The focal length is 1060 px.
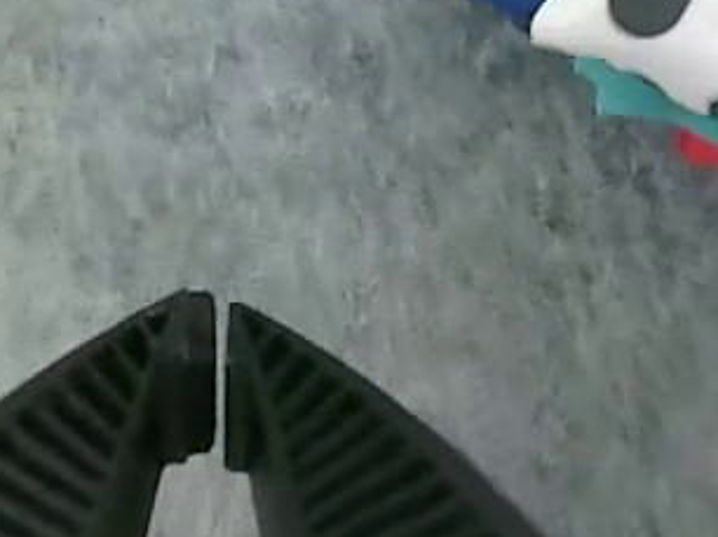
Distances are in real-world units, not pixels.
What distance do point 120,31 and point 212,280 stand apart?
5.5cm

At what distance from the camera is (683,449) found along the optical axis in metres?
0.224

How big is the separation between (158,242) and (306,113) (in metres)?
0.041

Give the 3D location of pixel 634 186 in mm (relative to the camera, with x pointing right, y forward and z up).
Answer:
(55, 216, 17)

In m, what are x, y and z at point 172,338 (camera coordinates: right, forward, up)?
(-0.021, 0.121, -0.008)

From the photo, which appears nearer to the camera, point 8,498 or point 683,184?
point 8,498

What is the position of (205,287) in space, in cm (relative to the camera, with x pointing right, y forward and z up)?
(-3.2, 22.1, -0.4)

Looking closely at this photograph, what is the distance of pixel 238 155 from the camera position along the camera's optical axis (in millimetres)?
217

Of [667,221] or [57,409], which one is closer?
[57,409]

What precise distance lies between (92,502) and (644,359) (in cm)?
14.9

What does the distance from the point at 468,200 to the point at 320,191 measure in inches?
1.19

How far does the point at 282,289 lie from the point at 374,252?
0.068 ft

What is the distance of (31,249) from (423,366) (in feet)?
0.281

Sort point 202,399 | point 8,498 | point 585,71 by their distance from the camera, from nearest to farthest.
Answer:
1. point 8,498
2. point 202,399
3. point 585,71

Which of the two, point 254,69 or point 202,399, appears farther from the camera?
point 254,69

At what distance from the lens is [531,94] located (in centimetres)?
21.4

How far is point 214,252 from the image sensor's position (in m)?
0.220

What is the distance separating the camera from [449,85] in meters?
0.214

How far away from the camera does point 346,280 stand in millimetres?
220

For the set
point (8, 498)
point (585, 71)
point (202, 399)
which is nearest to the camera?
point (8, 498)

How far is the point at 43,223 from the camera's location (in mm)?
220

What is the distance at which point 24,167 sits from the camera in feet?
0.715

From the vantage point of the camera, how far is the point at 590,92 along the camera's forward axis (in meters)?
0.214
